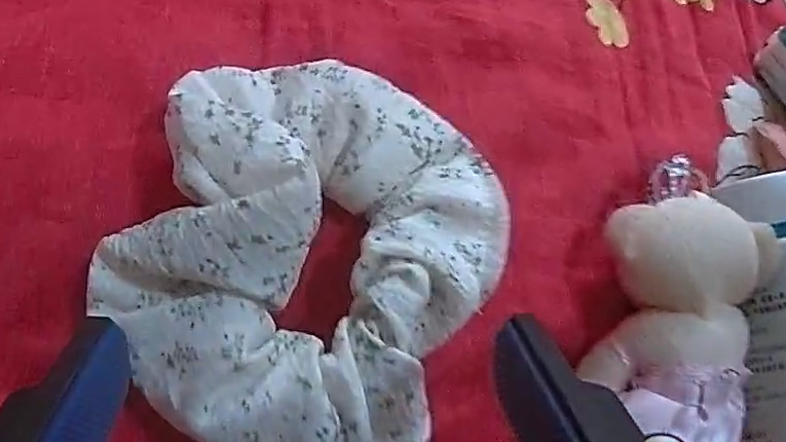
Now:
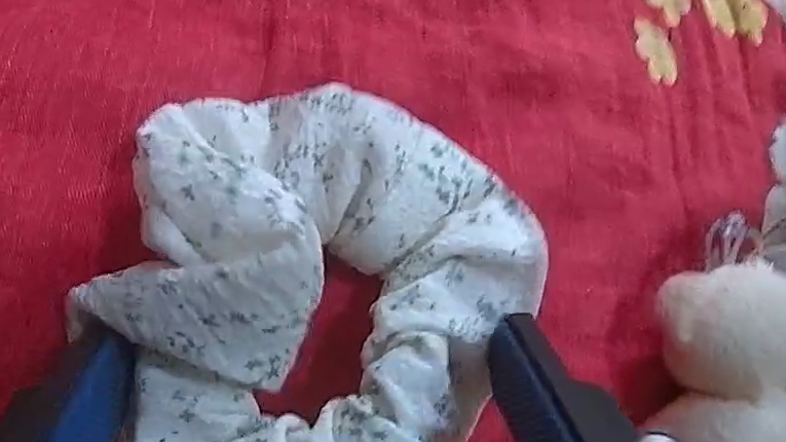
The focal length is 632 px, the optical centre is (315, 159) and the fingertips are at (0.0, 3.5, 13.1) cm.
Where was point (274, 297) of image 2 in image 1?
[285, 221]
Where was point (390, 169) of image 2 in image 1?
[372, 126]
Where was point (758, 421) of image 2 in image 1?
[707, 332]
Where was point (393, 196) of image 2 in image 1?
[374, 149]
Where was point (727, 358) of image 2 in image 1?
[674, 276]
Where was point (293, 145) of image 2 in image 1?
[294, 105]
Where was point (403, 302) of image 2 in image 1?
[386, 234]
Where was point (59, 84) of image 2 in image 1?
[94, 63]
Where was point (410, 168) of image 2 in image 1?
[389, 126]
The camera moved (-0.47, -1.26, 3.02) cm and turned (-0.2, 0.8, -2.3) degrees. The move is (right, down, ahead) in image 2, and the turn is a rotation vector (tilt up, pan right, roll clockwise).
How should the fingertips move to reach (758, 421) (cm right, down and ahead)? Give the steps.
In image 1: (707, 332)
Lens distortion: too large to triangulate
Depth by eye ≈ 11.3 cm
Right of the camera ≈ 10.5 cm
Down from the camera ≈ 6.2 cm
Offset = (right, down, depth) - fingertips = (10.5, 6.2, 11.3) - (0.0, 3.5, 13.1) = (10.5, 2.7, -1.8) cm
Between the fingers? no
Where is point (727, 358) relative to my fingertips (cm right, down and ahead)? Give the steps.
In image 1: (674, 276)
Lens distortion: too large to triangulate
Depth by eye ≈ 12.1 cm
Right of the camera ≈ 9.8 cm
Down from the camera ≈ 4.7 cm
Offset = (right, down, depth) - fingertips = (9.8, 4.7, 12.1) - (0.0, 3.5, 13.1) = (9.8, 1.2, -1.0) cm
Between the fingers? no
